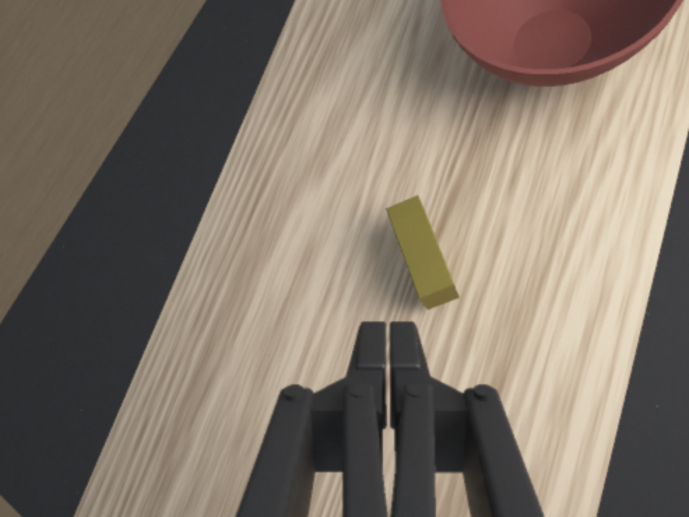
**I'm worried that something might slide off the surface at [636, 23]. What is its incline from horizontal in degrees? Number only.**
49

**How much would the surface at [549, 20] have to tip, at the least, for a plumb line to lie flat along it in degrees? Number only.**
90

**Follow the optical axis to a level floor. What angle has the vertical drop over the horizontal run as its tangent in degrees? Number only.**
64

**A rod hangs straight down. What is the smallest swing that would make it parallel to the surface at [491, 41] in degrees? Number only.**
46

